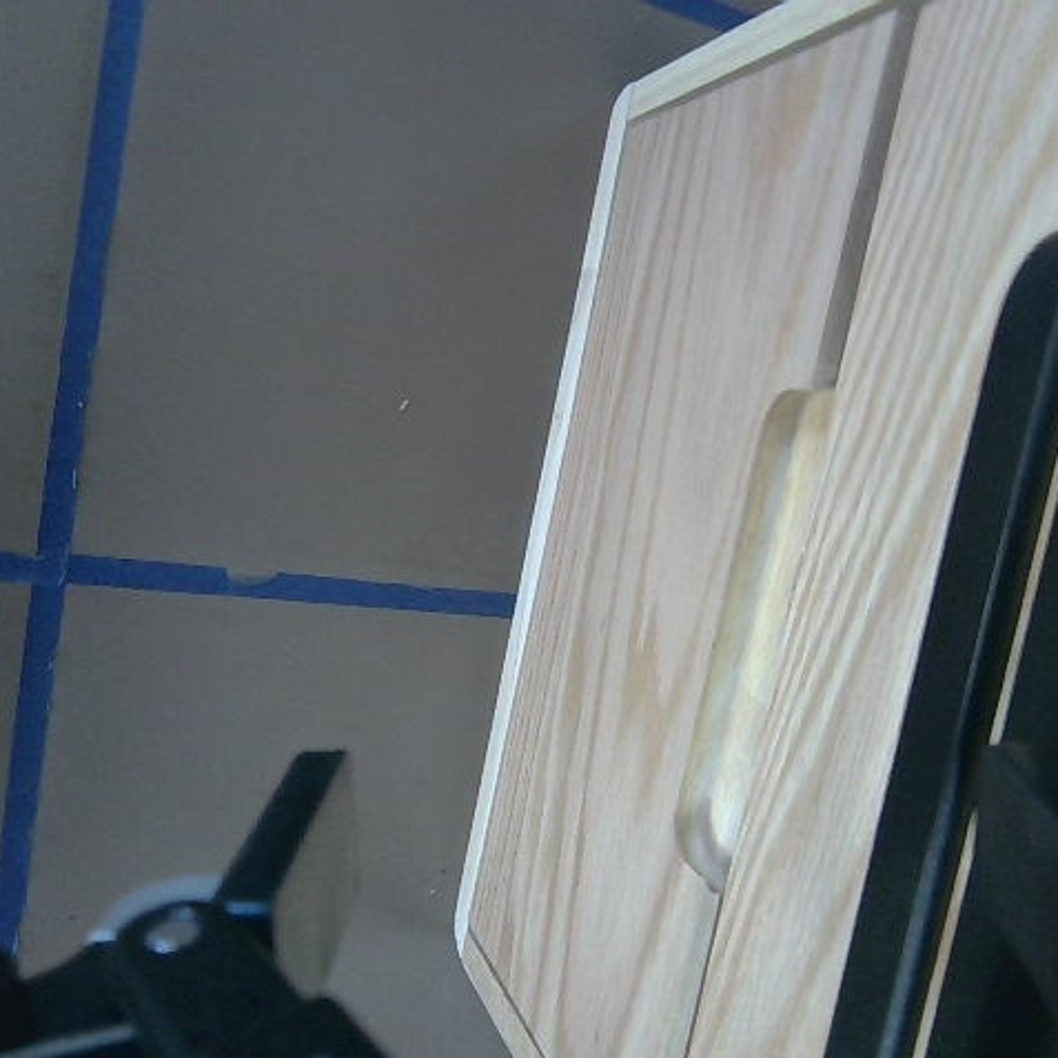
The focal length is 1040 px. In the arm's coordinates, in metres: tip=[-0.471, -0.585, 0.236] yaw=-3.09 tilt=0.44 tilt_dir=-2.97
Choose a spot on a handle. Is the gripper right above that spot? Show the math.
Handle: pixel (744, 664)
Spot straight below the gripper: (354, 547)
Gap right in the picture ≈ 0.067 m
Gap up in the picture ≈ -0.012 m
Picture right, in the arm's axes = (cos(yaw), sin(yaw)) = (cos(-3.09), sin(-3.09)) = (-0.999, -0.052)
Picture up, in the arm's axes = (-sin(yaw), cos(yaw)) = (0.052, -0.999)
Move = gap right × picture right + gap up × picture up = 0.067 × (-0.999, -0.052) + (-0.012) × (0.052, -0.999) = (-0.068, 0.009) m
Goal = tip + move = (-0.471, -0.585) + (-0.068, 0.009) = (-0.539, -0.576) m
Distance to move = √((-0.068)² + 0.009²) = 0.069 m
Lined up (within 0.02 m)? 0.069 ≥ 0.02, so no
